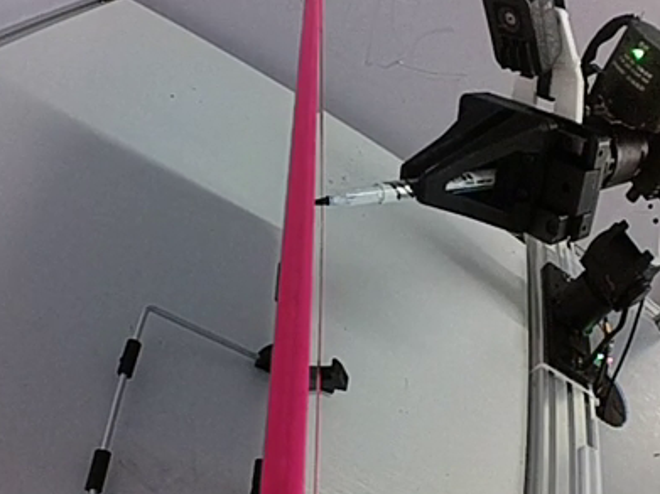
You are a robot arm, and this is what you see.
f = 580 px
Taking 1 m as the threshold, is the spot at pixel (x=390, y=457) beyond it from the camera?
no
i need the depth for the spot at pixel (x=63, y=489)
It's roughly 30.5 cm from the lens.
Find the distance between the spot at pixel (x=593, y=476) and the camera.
It's roughly 53.0 cm from the lens.
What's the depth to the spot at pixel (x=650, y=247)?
About 59.4 cm.
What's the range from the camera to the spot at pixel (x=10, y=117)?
Roughly 49.7 cm.
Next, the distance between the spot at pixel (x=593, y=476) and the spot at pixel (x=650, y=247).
Somewhere around 26.3 cm.
